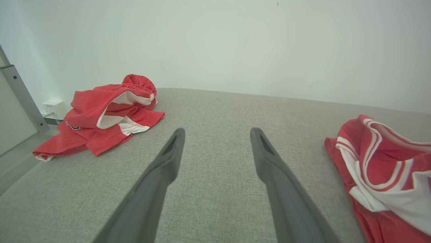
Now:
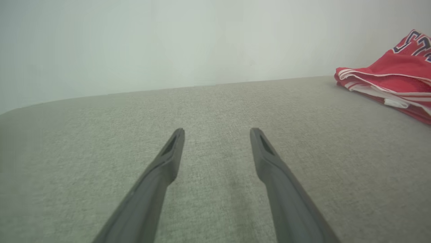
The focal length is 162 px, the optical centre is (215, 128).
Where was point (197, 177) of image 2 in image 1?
[274, 138]
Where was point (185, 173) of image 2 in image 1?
[268, 135]
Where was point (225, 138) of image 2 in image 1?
[290, 126]
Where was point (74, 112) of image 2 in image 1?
[198, 96]
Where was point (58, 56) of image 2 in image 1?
[179, 60]
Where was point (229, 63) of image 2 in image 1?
[294, 82]
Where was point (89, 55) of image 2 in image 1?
[197, 62]
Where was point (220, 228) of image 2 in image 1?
[285, 157]
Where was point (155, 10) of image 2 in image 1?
[249, 39]
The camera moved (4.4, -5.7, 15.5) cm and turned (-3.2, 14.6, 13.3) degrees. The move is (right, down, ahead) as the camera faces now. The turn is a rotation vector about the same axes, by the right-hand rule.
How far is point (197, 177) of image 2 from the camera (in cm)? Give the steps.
Match in image 1: (274, 138)
Lens distortion: small
Without the rotation = (274, 138) rotated by (3.2, -14.6, -13.3) degrees = (230, 120)
Shift in y = 120 - 177 = -57 px
Pixels from centre = 120 - 128 = -8 px
Depth = (focal length * move down - pixels from centre * move ahead) / shift = (162 * (-5.7) - (-8) * 15.5) / (-57) = (-923.4 - (-124)) / (-57) = -799.4 / (-57) = 14.0 cm
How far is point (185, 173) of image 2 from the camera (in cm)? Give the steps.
Match in image 1: (268, 135)
Lens distortion: small
Without the rotation = (268, 135) rotated by (3.2, -14.6, -13.3) degrees = (224, 119)
Shift in y = 119 - 173 = -54 px
Pixels from centre = 119 - 128 = -9 px
Depth = (focal length * move down - pixels from centre * move ahead) / shift = (162 * (-5.7) - (-9) * 15.5) / (-54) = (-923.4 - (-139.5)) / (-54) = -783.9 / (-54) = 14.5 cm
